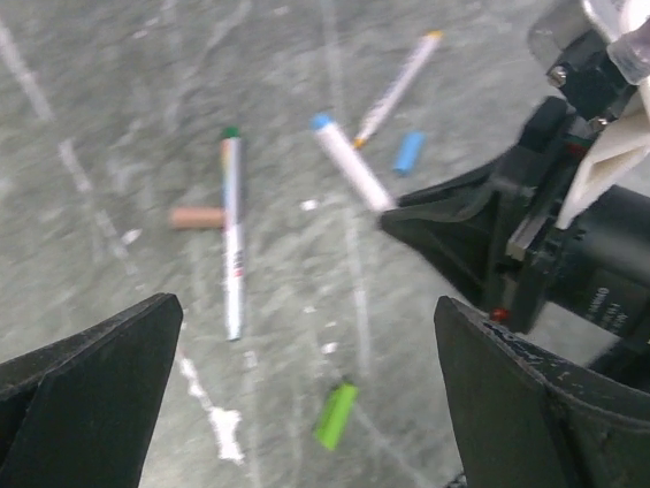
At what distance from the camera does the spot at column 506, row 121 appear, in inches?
15.6 in
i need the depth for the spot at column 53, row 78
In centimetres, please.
27.8 cm
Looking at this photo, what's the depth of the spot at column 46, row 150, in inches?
10.8 in
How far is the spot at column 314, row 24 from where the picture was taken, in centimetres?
34.0 cm
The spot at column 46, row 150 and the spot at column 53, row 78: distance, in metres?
0.041 m
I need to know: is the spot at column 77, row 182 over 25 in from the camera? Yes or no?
No
